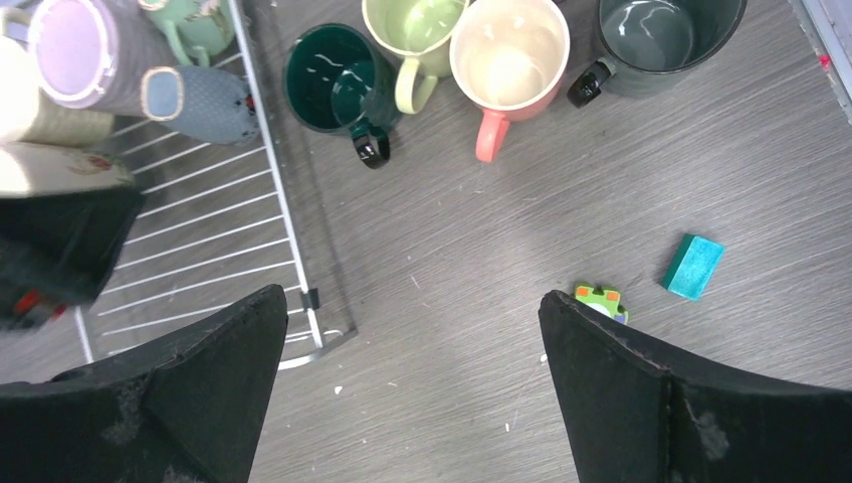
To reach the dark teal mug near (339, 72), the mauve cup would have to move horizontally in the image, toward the right.
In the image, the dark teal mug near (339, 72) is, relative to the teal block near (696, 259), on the left.
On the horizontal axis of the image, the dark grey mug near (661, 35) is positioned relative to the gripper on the right.
